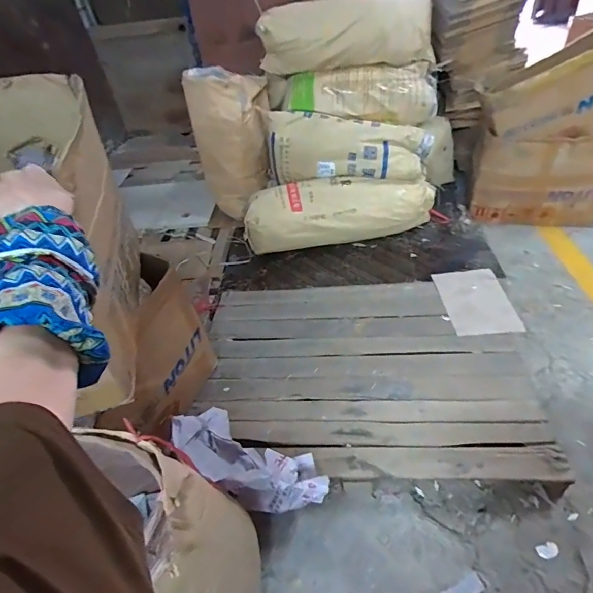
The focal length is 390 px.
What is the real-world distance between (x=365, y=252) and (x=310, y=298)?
41.4cm

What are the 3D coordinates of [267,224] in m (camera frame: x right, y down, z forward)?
(-0.135, -0.331, 1.821)

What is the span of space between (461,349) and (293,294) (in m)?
0.689

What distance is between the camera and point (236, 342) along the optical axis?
59.43 inches

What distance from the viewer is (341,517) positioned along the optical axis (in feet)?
3.657

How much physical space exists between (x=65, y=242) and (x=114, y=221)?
0.483 m

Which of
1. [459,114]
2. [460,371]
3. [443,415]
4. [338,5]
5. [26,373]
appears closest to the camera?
[26,373]

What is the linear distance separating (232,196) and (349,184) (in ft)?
2.410

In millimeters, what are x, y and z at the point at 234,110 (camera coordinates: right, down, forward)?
(-321, -957, 2036)

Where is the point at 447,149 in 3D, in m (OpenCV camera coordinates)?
(0.791, -0.772, 2.075)

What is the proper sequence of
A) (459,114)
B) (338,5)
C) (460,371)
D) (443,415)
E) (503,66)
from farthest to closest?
(459,114) → (503,66) → (338,5) → (460,371) → (443,415)

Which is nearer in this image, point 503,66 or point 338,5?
point 338,5

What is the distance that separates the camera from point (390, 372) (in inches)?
52.19

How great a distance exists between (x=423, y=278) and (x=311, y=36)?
1.160m

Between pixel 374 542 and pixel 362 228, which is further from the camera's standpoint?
pixel 362 228

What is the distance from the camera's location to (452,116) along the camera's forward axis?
7.025ft

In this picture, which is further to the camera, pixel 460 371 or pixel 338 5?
pixel 338 5

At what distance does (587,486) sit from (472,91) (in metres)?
1.825

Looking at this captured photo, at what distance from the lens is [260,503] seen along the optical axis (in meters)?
1.035

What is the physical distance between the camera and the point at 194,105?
200.9cm

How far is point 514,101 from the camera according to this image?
1.667 metres

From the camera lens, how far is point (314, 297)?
1.644m

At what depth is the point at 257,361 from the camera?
4.719 feet
